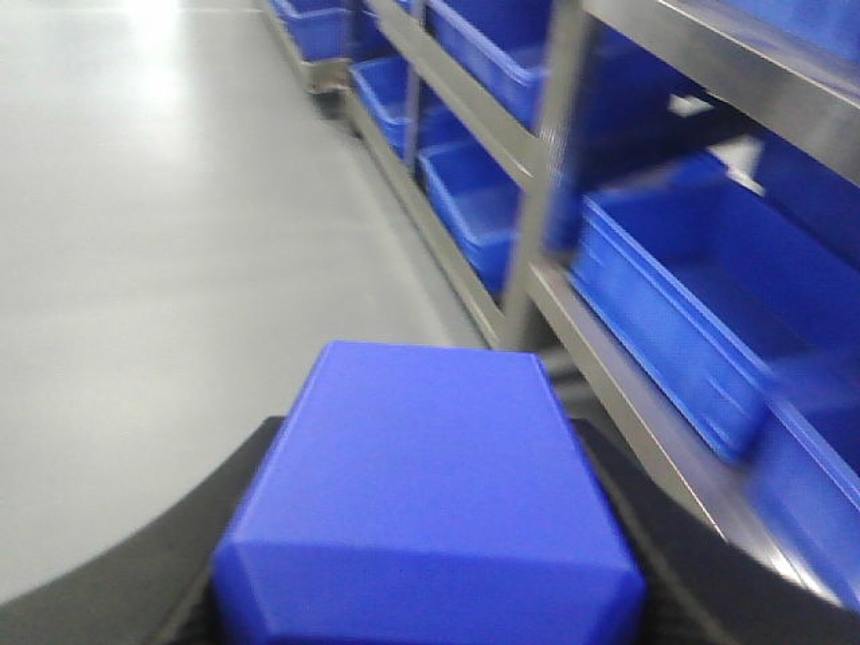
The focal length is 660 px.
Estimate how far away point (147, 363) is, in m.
1.477
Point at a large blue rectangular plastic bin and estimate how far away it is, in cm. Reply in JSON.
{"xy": [708, 285], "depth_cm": 120.4}
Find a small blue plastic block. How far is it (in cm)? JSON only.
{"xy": [425, 507], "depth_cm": 8.7}
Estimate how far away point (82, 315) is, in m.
1.592
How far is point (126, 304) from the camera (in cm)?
163.0
